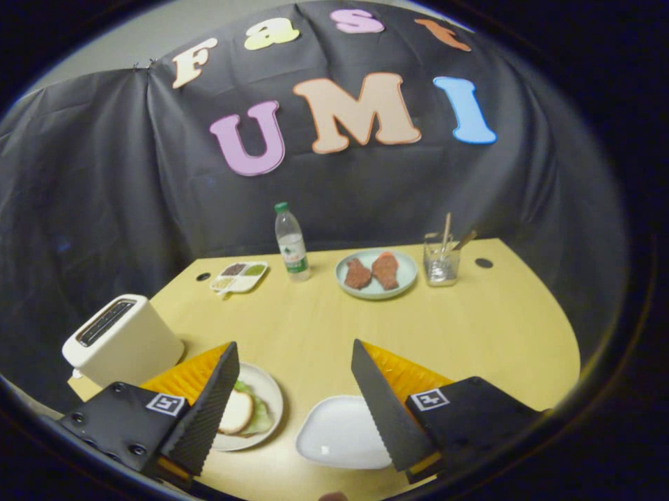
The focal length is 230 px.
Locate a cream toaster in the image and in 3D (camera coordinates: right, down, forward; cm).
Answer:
[125, 341], at (-31.4, 16.1, 21.0)

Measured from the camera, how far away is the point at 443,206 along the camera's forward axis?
2.299 feet

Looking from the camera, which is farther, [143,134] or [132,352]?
[143,134]

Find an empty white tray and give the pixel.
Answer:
(336, 435)

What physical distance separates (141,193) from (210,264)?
0.466 meters

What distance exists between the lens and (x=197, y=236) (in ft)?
2.801

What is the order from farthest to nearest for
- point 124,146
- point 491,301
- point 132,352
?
point 124,146
point 491,301
point 132,352

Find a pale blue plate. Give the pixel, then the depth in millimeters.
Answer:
(407, 275), 534 millimeters

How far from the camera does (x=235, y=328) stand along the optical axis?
16.69 inches

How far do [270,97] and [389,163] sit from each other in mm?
479

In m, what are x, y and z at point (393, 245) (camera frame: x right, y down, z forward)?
(0.211, -0.022, 0.796)

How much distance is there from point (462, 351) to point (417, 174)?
591mm

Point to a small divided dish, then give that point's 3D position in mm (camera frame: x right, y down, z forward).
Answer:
(239, 277), at (-267, 87, 602)

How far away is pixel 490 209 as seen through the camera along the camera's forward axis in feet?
2.193

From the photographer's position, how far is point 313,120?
620mm

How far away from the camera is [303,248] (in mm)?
567

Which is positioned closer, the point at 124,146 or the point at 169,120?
the point at 124,146

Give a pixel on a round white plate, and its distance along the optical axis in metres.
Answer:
[270,390], 0.270 metres

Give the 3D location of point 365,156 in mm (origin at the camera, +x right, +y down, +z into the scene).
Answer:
(107, -337, 663)

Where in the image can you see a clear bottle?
[290,244]

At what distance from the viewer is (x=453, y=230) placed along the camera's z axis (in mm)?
730

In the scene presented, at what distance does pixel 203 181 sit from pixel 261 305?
0.629 meters

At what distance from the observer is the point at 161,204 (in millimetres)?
740
